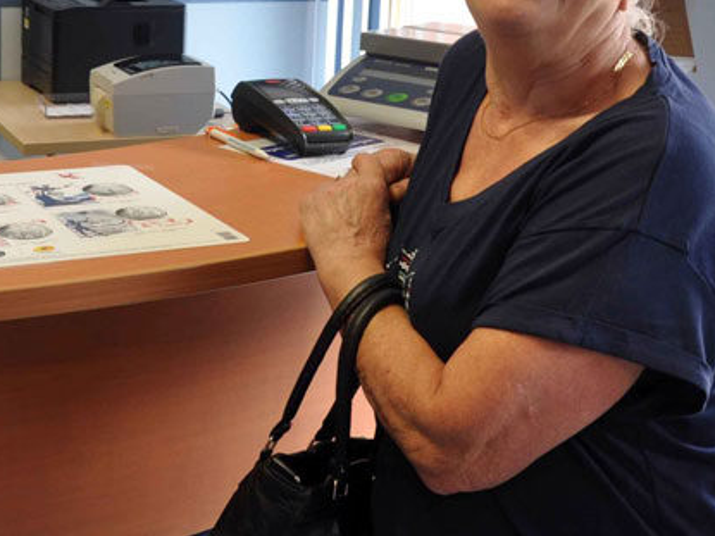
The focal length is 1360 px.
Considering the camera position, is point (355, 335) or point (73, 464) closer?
point (355, 335)

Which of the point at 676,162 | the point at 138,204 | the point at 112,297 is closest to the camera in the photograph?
the point at 676,162

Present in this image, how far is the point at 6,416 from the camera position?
1.67 m

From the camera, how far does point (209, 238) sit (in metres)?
1.65

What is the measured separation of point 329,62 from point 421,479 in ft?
12.2

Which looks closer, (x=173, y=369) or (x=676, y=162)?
(x=676, y=162)

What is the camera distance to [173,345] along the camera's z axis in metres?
1.78

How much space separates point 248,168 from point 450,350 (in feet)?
2.68

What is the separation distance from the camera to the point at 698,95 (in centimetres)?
133

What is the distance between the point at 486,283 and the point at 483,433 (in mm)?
154

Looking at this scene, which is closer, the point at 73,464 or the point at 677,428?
the point at 677,428

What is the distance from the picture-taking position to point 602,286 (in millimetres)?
1178

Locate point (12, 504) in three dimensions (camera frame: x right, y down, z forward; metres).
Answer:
(-0.44, 0.30, 1.72)

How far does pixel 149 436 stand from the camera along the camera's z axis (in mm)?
1818

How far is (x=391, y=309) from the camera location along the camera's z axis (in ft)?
4.40

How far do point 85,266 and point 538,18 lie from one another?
571 millimetres

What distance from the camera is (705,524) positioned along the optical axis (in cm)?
130

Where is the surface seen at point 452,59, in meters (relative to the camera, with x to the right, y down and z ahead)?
(0.11, -0.25, 1.63)

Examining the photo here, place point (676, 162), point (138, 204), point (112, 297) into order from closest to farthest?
1. point (676, 162)
2. point (112, 297)
3. point (138, 204)

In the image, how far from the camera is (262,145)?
217 centimetres

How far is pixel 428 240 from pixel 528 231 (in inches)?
6.6

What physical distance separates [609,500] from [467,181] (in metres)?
0.34

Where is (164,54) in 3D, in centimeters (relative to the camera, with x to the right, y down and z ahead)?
(-61, -68, 426)
